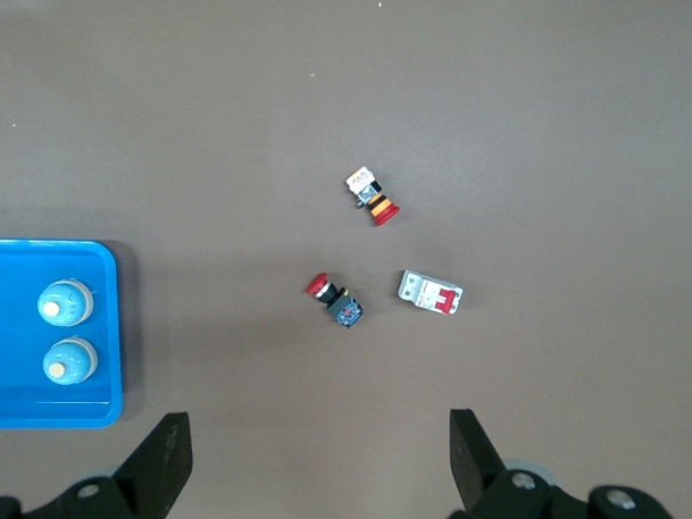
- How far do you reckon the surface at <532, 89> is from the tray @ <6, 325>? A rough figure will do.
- 80 centimetres
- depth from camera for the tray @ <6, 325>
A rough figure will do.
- 62 centimetres
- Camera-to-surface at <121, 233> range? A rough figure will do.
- 61 centimetres
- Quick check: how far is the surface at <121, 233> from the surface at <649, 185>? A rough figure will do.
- 74 centimetres
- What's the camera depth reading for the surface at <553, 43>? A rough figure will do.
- 58 centimetres
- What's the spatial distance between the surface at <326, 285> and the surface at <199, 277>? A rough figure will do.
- 18 centimetres
